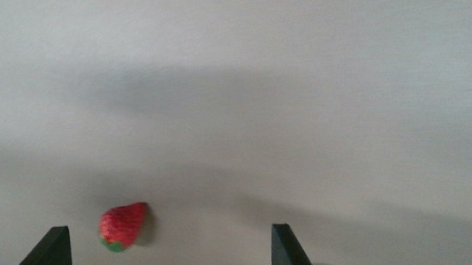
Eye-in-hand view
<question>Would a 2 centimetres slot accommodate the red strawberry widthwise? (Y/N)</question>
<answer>N</answer>
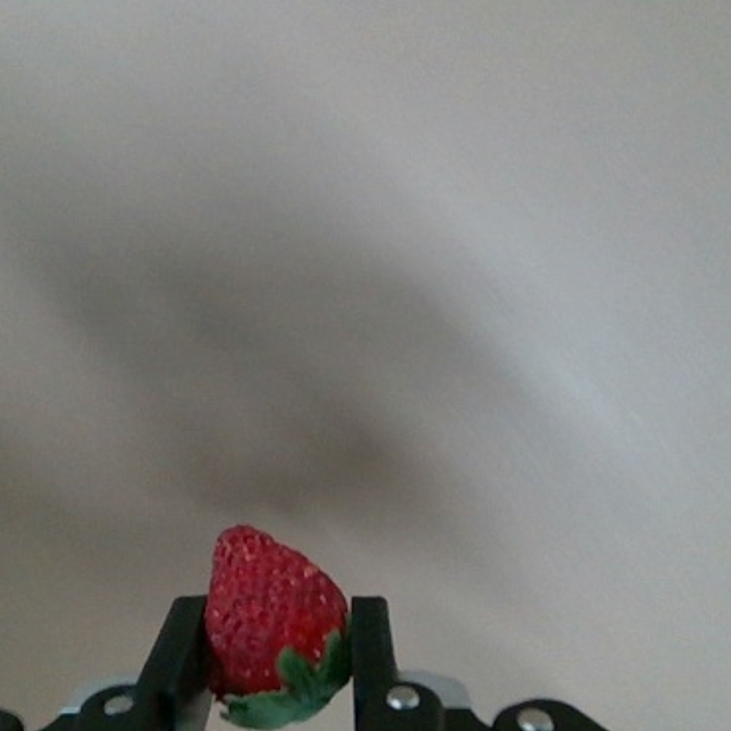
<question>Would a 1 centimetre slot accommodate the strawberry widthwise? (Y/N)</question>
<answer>N</answer>
